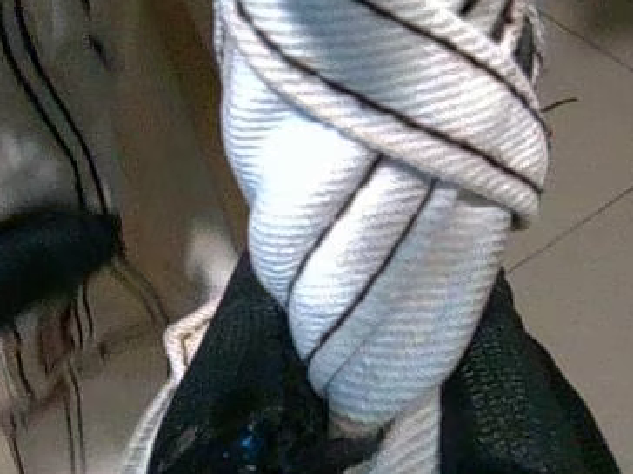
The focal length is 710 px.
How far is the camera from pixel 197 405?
0.063m

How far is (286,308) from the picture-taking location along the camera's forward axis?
6.4cm

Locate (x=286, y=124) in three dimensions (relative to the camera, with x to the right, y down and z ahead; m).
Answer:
(-0.003, -0.010, 0.061)

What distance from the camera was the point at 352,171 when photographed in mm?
59

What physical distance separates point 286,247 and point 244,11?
0.068 feet

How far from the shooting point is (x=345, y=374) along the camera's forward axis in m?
0.062

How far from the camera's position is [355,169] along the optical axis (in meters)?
0.059

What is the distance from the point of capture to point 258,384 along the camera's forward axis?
62 mm

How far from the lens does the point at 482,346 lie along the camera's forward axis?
6.6 centimetres

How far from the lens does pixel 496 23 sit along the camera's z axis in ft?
0.194

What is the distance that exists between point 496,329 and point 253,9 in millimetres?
37

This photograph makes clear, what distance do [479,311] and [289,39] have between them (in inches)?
1.15

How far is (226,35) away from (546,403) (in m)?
0.043

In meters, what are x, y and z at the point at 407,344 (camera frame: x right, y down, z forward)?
(0.008, 0.009, 0.061)

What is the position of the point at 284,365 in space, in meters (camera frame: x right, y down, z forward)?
(-0.003, 0.011, 0.062)

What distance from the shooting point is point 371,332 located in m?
0.061
